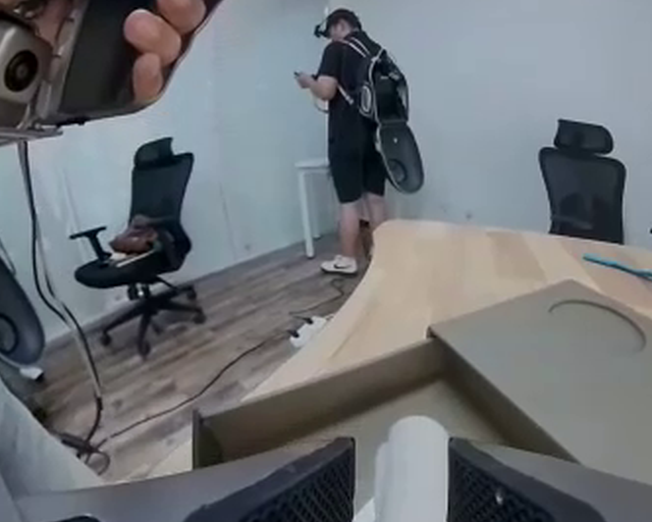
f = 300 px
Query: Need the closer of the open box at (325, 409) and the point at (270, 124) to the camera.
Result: The open box at (325, 409)
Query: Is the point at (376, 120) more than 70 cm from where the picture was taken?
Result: Yes
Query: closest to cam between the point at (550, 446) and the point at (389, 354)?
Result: The point at (550, 446)
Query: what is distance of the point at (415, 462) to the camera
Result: 10.8 cm
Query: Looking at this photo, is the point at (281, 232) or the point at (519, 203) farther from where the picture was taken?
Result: The point at (281, 232)
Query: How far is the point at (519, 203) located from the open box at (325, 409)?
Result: 219.3 cm
